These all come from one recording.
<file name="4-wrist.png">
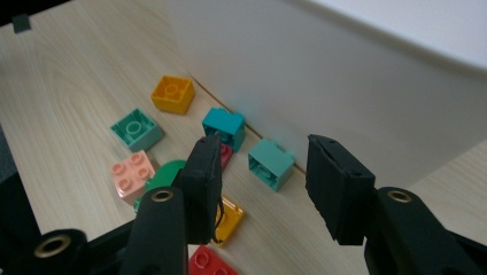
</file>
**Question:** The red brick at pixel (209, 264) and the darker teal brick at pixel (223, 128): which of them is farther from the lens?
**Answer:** The darker teal brick

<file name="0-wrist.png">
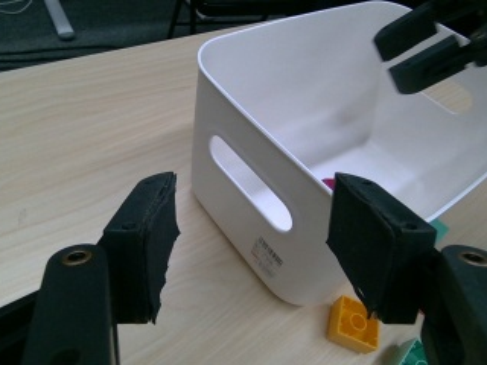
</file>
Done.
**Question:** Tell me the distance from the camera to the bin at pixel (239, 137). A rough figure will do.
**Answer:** 205mm

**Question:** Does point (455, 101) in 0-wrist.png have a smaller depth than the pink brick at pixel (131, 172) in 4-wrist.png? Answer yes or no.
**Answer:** No

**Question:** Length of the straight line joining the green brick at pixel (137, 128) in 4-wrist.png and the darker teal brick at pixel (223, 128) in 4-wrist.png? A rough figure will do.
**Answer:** 86mm

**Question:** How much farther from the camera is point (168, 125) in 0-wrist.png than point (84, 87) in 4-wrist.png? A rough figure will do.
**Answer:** 96mm

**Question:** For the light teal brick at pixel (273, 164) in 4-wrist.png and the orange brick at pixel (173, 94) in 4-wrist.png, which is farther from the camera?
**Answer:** The orange brick

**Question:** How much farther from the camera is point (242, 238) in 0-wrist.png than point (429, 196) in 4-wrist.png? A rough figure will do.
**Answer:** 65mm

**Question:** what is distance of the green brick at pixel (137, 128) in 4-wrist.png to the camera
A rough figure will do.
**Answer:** 232mm

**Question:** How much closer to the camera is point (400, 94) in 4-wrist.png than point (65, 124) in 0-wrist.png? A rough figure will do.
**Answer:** 256mm

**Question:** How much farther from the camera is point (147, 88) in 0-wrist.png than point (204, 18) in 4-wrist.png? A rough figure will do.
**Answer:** 241mm

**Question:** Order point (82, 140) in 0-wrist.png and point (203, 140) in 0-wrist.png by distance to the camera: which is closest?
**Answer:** Point (203, 140) in 0-wrist.png

